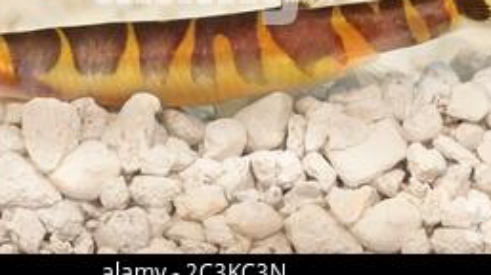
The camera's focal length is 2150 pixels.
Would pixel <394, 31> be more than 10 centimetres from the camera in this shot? yep
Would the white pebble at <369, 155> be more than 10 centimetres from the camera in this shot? yep
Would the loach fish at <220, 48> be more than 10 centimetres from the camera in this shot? yep
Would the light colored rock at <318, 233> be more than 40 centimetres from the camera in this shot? nope
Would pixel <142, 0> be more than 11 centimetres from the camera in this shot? yep
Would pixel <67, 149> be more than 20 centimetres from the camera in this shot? yep
